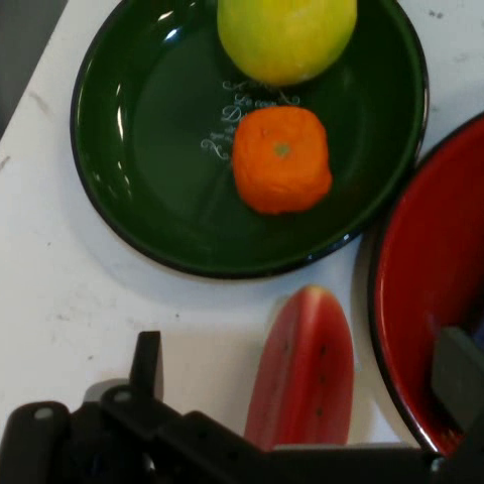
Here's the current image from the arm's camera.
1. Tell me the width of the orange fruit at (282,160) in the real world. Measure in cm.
around 5.6 centimetres
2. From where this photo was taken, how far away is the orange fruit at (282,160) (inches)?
around 13.7 inches
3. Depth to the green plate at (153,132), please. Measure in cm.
around 42.3 centimetres
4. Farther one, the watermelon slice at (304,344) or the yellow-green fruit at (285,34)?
the yellow-green fruit
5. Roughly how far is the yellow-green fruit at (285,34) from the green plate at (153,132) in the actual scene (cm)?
around 11.7 centimetres
